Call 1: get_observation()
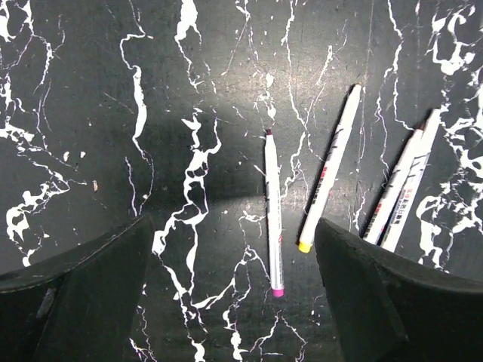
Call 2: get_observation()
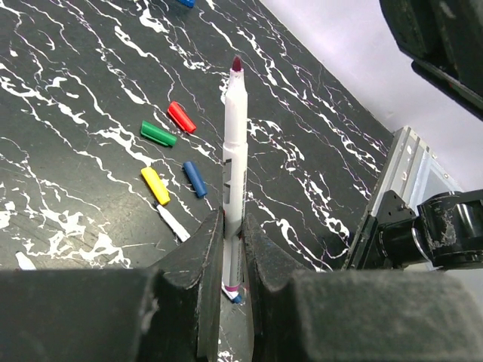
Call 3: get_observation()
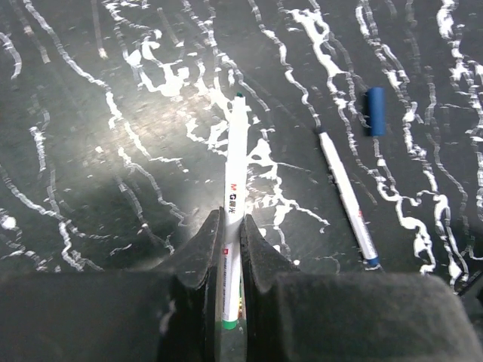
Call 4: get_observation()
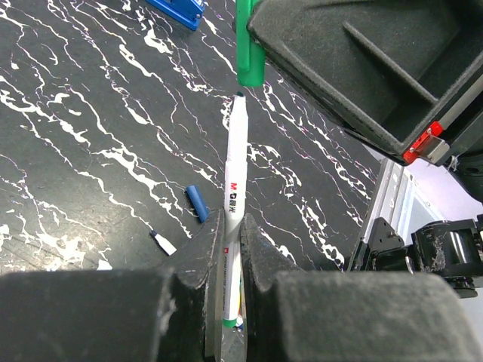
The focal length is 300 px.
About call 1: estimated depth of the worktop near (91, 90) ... 0.20 m
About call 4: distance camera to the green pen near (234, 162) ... 0.13 m
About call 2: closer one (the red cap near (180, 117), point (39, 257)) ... point (39, 257)
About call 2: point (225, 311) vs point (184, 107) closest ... point (225, 311)
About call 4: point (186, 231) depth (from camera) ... 0.31 m
